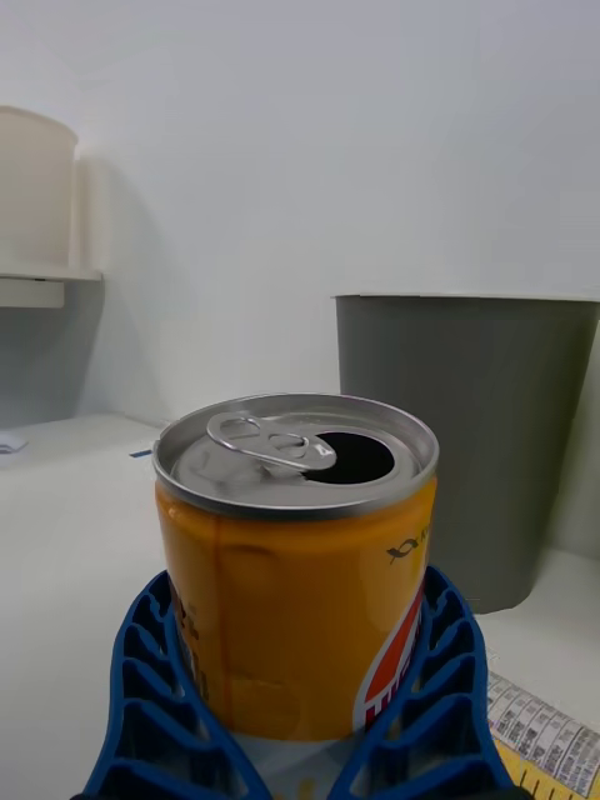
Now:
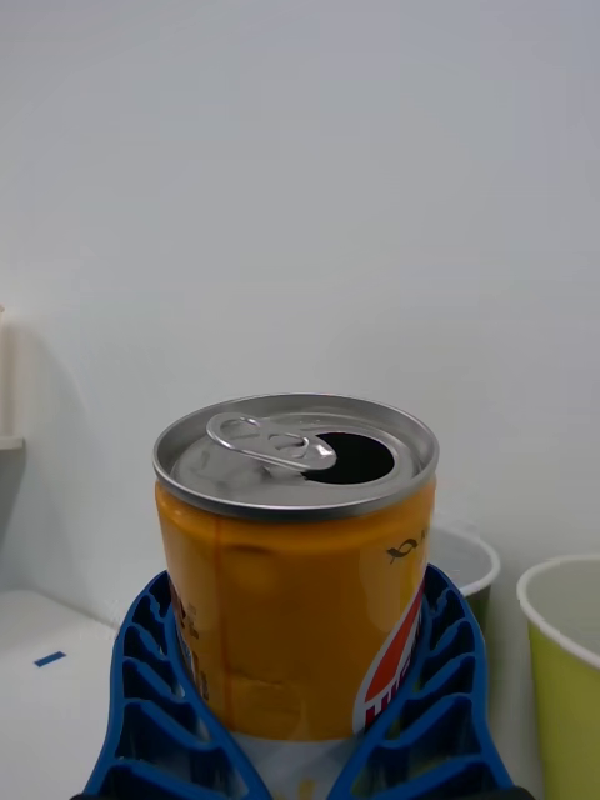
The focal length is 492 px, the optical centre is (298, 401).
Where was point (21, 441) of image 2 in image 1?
[99, 275]
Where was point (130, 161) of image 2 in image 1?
out of view
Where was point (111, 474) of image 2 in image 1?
[191, 295]
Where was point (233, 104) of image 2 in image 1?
out of view
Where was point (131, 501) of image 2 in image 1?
[211, 319]
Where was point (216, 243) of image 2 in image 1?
[306, 26]
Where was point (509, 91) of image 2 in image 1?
out of view
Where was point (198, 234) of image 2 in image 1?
[285, 19]
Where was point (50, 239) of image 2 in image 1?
[122, 50]
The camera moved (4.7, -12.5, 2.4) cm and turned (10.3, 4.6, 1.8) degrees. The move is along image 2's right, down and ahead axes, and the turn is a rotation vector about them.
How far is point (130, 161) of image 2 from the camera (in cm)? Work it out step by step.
Match in image 1: out of view, so can't triangulate
Estimated depth ≈ 64.1 cm
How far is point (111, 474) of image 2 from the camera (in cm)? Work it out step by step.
Match in image 1: (191, 295)
Lens distortion: small
With the camera's turn undone = (191, 295) rotated by (-10.3, -4.6, -1.8) degrees = (150, 388)
Parallax in y = 388 − 474 = -86 px
Pixels from centre = 388 − 401 = -13 px
Depth = (focal length × move down − pixels from centre × move ahead) / parallax = (492 × (-12.5) − (-13) × 2.4) / (-86) = (-6150 − (-31.2)) / (-86) = -6118.8 / (-86) = 71.1 cm
